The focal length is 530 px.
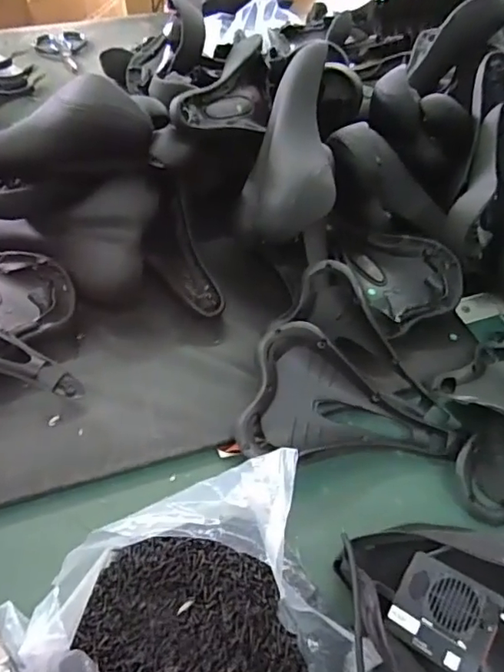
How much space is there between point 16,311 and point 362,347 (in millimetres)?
404

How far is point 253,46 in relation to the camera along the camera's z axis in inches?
27.58

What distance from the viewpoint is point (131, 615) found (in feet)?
1.532

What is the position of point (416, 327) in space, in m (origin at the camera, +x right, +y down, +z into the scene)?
(0.207, -0.010, 0.665)

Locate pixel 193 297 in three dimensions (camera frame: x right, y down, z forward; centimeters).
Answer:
(-7.1, -4.7, 64.7)

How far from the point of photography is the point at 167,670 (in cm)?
44.1

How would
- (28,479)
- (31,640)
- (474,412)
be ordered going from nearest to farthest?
1. (31,640)
2. (28,479)
3. (474,412)

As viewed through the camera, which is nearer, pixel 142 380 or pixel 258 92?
pixel 142 380

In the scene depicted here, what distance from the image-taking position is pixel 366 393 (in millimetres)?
572

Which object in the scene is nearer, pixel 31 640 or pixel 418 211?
pixel 31 640

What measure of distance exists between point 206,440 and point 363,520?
0.602 ft

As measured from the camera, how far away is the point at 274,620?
457 millimetres

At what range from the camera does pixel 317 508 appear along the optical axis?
0.534 m

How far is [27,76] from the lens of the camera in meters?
1.015

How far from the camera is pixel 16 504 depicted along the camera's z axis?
1.719 feet

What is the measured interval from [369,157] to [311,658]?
53.8 centimetres

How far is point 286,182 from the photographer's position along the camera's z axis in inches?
22.89

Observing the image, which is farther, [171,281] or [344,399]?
[171,281]

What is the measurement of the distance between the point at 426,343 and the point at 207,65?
53.1cm

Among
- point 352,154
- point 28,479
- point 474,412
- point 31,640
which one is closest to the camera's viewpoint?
point 31,640

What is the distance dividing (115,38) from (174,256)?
0.823 metres

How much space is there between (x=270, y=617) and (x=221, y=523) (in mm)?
93

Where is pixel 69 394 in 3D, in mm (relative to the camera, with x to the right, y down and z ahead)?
(-196, 62, 569)
